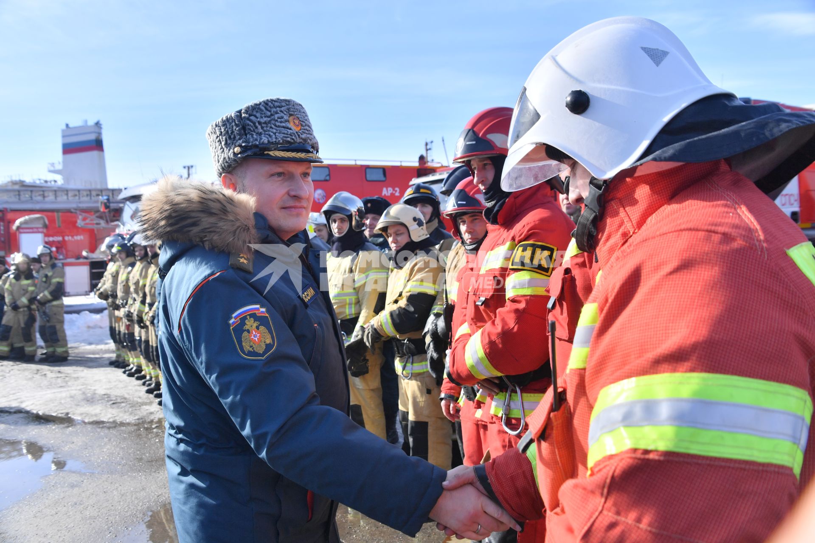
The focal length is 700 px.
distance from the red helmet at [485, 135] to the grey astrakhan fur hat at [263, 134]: 0.94 m.
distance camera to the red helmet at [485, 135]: 2.34 m.
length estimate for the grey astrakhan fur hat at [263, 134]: 0.24 m.
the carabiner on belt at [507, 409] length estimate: 0.16 m.
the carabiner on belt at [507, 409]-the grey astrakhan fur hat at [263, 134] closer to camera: The grey astrakhan fur hat.
